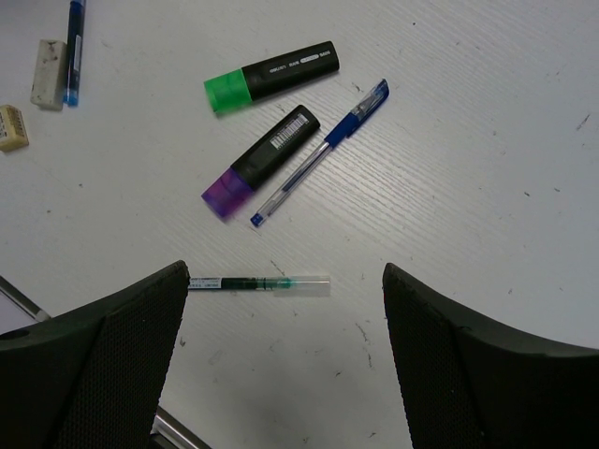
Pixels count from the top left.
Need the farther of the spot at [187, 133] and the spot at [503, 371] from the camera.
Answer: The spot at [187, 133]
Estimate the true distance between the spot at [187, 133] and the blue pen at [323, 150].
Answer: 11.1cm
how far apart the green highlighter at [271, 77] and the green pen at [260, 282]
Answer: 15.7cm
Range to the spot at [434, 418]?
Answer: 9.2cm
